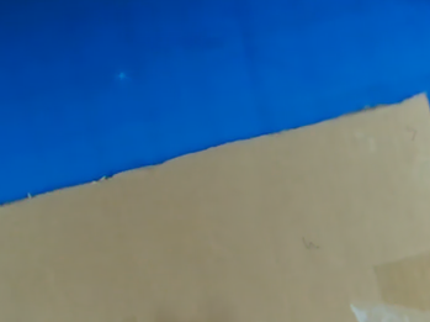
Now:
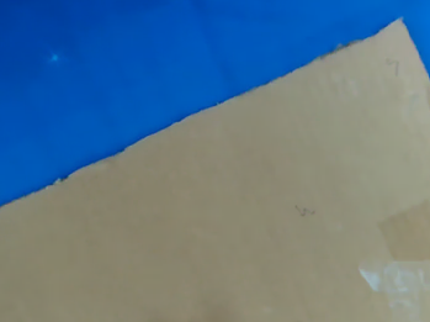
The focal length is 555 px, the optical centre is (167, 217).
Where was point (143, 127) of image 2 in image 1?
[184, 146]
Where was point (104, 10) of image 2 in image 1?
[169, 43]
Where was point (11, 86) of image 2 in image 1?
[80, 93]
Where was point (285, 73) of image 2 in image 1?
[314, 122]
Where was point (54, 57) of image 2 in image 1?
[121, 75]
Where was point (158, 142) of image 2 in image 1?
[194, 161]
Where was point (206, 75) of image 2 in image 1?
[246, 112]
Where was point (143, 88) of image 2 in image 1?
[190, 113]
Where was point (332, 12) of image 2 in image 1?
[364, 77]
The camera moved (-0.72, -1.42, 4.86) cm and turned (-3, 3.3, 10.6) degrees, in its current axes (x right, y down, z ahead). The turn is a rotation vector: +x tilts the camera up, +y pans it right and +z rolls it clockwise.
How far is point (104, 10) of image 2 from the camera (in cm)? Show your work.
In image 1: (169, 43)
Lens distortion: small
Without the rotation = (169, 43) rotated by (3, -3.3, -10.6) degrees = (101, 16)
Shift in y = 16 - 10 = 6 px, too small to triangulate
Depth ≈ 32.4 cm
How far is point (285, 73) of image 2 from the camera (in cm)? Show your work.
In image 1: (314, 122)
Lens distortion: small
Without the rotation = (314, 122) rotated by (3, -3.3, -10.6) degrees = (259, 71)
Shift in x = 259 - 285 = -26 px
Pixels from centre = 259 - 167 = 92 px
Depth = (focal length · move right - pixels from centre · move ahead) / shift = (555 · (-0.72) - 92 · 4.86) / (-26) = (-399.6 - 447.12) / (-26) = -846.72 / (-26) = 32.6 cm
